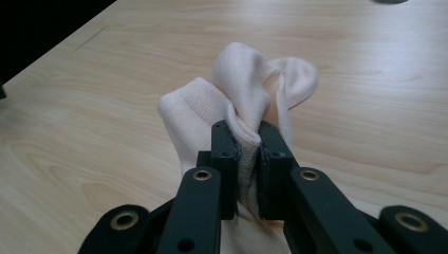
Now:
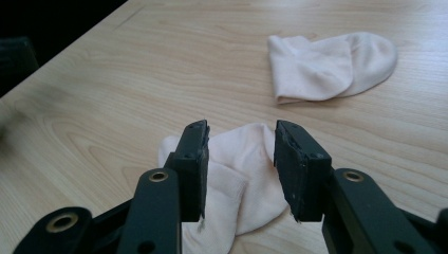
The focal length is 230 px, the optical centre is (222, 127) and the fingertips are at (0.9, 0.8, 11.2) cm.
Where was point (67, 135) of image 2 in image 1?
[27, 157]
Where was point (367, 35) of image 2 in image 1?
[294, 60]
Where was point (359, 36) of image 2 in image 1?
[288, 61]
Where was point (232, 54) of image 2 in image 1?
[186, 75]
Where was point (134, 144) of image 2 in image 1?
[94, 162]
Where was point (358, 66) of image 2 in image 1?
[286, 86]
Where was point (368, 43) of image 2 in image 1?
[294, 67]
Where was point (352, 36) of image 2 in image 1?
[283, 60]
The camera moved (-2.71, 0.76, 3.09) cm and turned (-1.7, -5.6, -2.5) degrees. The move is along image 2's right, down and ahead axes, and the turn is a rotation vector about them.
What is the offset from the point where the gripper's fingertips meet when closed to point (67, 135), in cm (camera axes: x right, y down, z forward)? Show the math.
Same point in image 1: (27, 157)
Lens distortion: small
With the camera's turn undone = (27, 157) rotated by (1.7, 5.6, 2.5) degrees = (62, 141)
Disparity in y = 141 − 135 = 6 px, too small to triangulate
Depth by eye ≈ 26.4 cm
Right of the camera ≈ -18.1 cm
Down from the camera ≈ 1.0 cm
From the fingertips = (right, down, depth) − fingertips = (-18.1, 1.0, 26.4) − (0.9, 0.8, 11.2) = (-19.0, 0.2, 15.2) cm
Between the fingers? no
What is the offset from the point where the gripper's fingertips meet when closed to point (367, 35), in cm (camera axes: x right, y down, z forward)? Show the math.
Same point in image 1: (294, 60)
Lens distortion: small
With the camera's turn undone = (294, 60) rotated by (1.7, 5.6, 2.5) degrees = (324, 54)
Disparity in x = 324 − 367 = -43 px
Pixels from centre = 324 − 222 = 102 px
Depth = (focal length × move right − pixels from centre × move ahead) / disparity = (230 × (-2.71) − 102 × 3.09) / (-43) = (-623.3 − 315.18) / (-43) = -938.48 / (-43) = 21.8 cm
Right of the camera = (x − centre x) × depth / focal length = (367 − 222) × 21.8 / 230 = 13.7 cm
Down from the camera = (y − centre y) × depth / focal length = (35 − 127) × 21.8 / 230 = -8.7 cm
From the fingertips = (right, down, depth) − fingertips = (13.7, -8.7, 21.8) − (0.9, 0.8, 11.2) = (12.8, -9.5, 10.6) cm
Between the fingers? no
